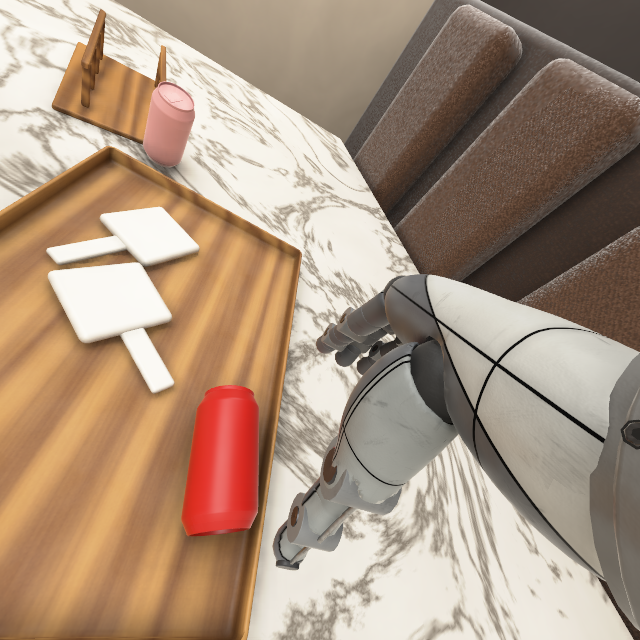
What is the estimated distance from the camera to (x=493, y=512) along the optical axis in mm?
489

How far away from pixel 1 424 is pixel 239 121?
87.4cm

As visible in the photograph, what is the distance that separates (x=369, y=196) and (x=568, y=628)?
1131 mm

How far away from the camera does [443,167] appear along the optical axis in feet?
3.436

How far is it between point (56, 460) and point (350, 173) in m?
1.151

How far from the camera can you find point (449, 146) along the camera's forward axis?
103.7 centimetres

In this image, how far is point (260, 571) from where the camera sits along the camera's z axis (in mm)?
273

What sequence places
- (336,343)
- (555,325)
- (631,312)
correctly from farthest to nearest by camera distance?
(631,312) → (336,343) → (555,325)

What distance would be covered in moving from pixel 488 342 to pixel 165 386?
319mm

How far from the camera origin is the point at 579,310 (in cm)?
61.5

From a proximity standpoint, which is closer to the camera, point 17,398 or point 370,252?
point 17,398

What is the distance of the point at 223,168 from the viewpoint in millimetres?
640

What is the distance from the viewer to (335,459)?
0.104m

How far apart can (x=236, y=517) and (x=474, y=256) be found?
860mm

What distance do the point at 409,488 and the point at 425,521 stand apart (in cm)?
4.3

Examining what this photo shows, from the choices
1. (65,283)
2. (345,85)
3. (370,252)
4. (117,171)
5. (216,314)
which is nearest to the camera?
(65,283)

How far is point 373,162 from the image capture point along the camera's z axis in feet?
3.823

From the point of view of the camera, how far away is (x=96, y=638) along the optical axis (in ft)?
0.651

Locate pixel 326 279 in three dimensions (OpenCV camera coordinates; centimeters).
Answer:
(1.3, -8.4, 61.3)

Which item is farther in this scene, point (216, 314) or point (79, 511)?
point (216, 314)

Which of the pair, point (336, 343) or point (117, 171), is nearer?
point (336, 343)

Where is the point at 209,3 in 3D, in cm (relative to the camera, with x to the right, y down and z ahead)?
(-49.7, -142.4, 132.9)

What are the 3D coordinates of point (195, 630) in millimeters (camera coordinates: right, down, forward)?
(-95, 238, 226)
